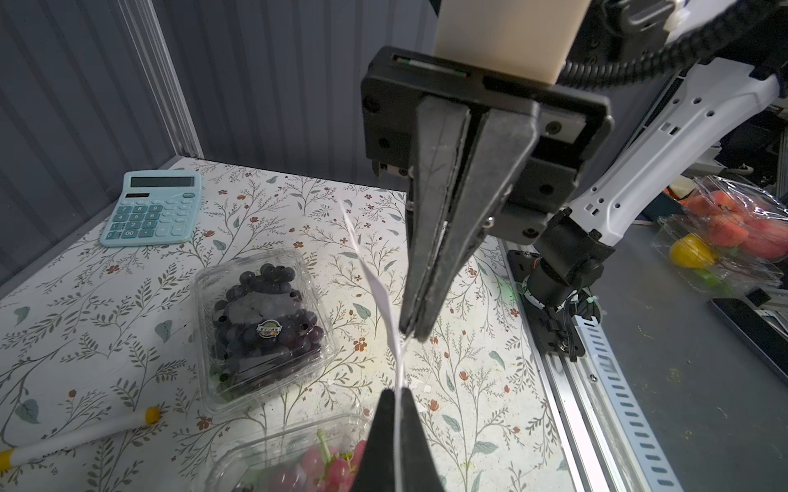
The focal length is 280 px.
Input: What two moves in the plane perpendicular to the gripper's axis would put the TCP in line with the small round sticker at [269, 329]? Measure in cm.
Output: It's 13.3 cm to the left and 12.1 cm down in the gripper's frame.
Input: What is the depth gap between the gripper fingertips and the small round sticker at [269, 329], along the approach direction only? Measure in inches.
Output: Looks like 6.5 in.
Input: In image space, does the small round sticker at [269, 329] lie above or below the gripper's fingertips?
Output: In the image, the small round sticker at [269, 329] is above the gripper's fingertips.
